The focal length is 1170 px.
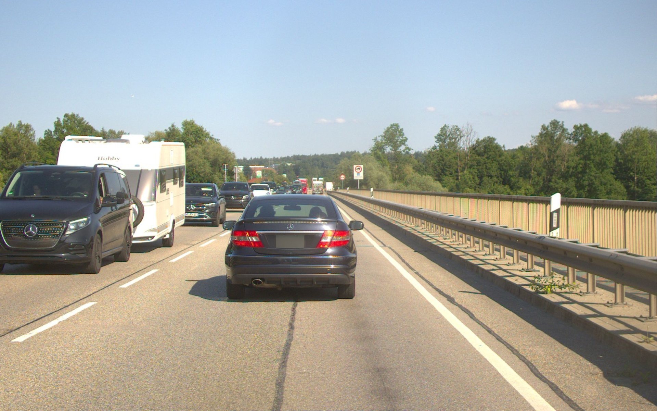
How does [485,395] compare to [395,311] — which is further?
[395,311]

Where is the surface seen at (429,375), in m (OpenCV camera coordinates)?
(0.79, 1.32, 8.96)

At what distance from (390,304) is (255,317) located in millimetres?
1997

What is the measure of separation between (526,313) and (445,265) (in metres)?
7.30

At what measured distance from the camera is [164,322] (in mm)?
12537

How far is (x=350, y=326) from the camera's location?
39.4 feet

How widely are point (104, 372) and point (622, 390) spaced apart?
3.92 meters

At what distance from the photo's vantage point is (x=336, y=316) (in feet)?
42.4

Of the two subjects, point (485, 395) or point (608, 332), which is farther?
point (608, 332)

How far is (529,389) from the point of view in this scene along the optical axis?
329 inches

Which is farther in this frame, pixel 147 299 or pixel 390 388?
pixel 147 299

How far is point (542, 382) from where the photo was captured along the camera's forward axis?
8738 millimetres

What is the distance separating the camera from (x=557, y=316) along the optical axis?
41.8 ft

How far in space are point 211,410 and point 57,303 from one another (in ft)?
23.7

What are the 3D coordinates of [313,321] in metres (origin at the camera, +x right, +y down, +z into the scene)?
(-0.14, 1.27, 12.57)

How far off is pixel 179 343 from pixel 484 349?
277cm

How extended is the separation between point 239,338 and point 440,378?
3001 mm

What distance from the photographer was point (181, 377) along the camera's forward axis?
891cm

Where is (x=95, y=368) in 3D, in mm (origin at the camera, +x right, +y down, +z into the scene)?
(-1853, 1327, 9414)

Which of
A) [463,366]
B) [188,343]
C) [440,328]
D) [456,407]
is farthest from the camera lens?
[440,328]

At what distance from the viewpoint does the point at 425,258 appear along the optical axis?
74.5 feet

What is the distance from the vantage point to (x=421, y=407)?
7777 mm

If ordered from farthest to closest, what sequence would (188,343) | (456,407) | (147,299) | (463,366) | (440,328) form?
(147,299) → (440,328) → (188,343) → (463,366) → (456,407)
